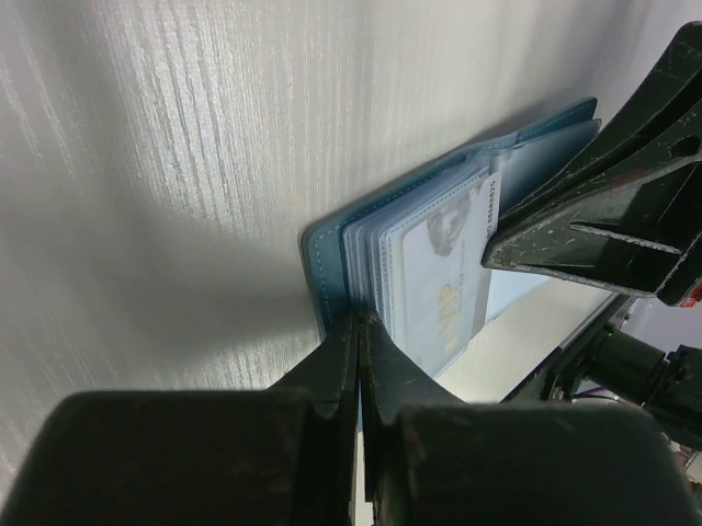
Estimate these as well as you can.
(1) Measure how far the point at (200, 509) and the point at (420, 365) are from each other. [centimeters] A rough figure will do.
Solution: Looks like 15 cm.
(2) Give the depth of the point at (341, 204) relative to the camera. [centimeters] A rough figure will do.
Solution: About 13 cm from the camera.
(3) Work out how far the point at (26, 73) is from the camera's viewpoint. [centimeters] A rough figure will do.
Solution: The camera is 7 cm from the point at (26, 73).
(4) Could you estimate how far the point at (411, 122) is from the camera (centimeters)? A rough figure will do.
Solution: Close to 13 cm.
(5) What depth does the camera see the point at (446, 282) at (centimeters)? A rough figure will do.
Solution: About 17 cm.
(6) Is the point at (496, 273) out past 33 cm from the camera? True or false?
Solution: False.
